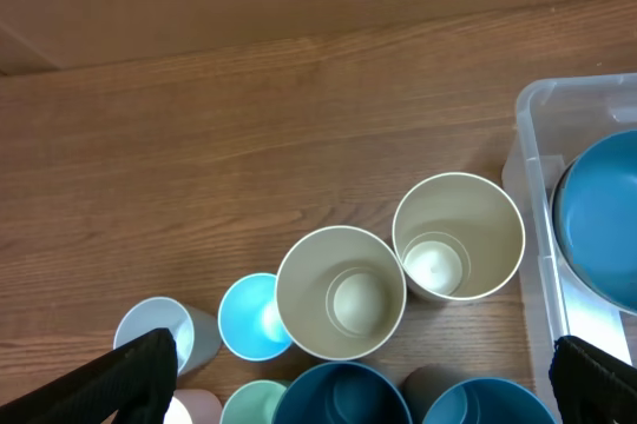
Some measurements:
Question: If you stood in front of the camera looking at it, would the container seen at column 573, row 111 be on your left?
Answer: Yes

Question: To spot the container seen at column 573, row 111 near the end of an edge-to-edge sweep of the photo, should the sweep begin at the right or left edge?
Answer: Left

